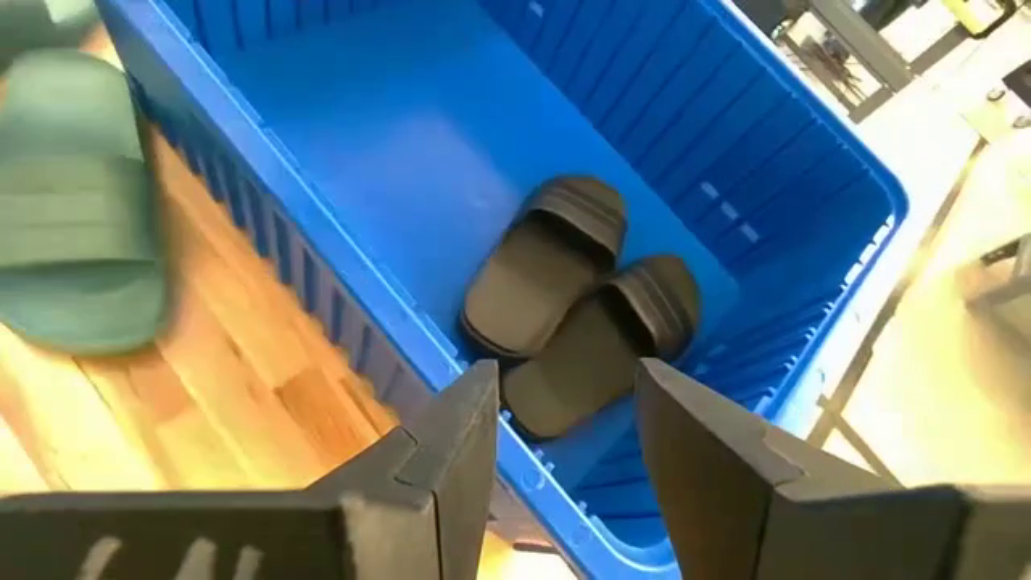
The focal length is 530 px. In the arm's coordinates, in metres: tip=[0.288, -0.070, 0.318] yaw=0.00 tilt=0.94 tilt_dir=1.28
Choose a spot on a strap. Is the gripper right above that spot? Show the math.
Strap: at (76, 210)
Going straight down, the gripper lands at: (367, 534)
Error right in the image ≈ -0.223 m
Error up in the image ≈ 0.181 m
Image right, in the arm's axes = (cos(yaw), sin(yaw)) = (cos(0.00), sin(0.00)) = (1.000, 0.000)
Image up, in the arm's axes = (-sin(yaw), cos(yaw)) = (0.000, 1.000)
Move = error right * image right + error up * image up = -0.223 * (1.000, 0.000) + 0.181 * (0.000, 1.000) = (-0.223, 0.181) m
Goal = tip + move = (0.288, -0.070) + (-0.223, 0.181) = (0.065, 0.111) m
Distance to move = sqrt((-0.223)^2 + 0.181^2) = 0.287 m
Lined up (within 0.02 m)? 0.287 >= 0.02, so no
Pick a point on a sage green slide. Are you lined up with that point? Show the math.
Sage green slide: at (84, 292)
Going straight down, the gripper lands at: (367, 534)
Error right in the image ≈ -0.212 m
Error up in the image ≈ 0.137 m
Image right, in the arm's axes = (cos(yaw), sin(yaw)) = (cos(0.00), sin(0.00)) = (1.000, 0.000)
Image up, in the arm's axes = (-sin(yaw), cos(yaw)) = (0.000, 1.000)
Move = error right * image right + error up * image up = -0.212 * (1.000, 0.000) + 0.137 * (0.000, 1.000) = (-0.212, 0.137) m
Goal = tip + move = (0.288, -0.070) + (-0.212, 0.137) = (0.076, 0.067) m
Distance to move = sqrt((-0.212)^2 + 0.137^2) = 0.252 m
Lined up (within 0.02 m)? 0.252 >= 0.02, so no
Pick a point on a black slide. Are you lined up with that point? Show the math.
Black slide: at (556, 255)
Going straight down, the gripper lands at: (367, 534)
Error right in the image ≈ 0.135 m
Error up in the image ≈ 0.245 m
Image right, in the arm's axes = (cos(yaw), sin(yaw)) = (cos(0.00), sin(0.00)) = (1.000, 0.000)
Image up, in the arm's axes = (-sin(yaw), cos(yaw)) = (0.000, 1.000)
Move = error right * image right + error up * image up = 0.135 * (1.000, 0.000) + 0.245 * (0.000, 1.000) = (0.135, 0.245) m
Goal = tip + move = (0.288, -0.070) + (0.135, 0.245) = (0.423, 0.175) m
Distance to move = sqrt(0.135^2 + 0.245^2) = 0.280 m
Lined up (within 0.02 m)? 0.280 >= 0.02, so no
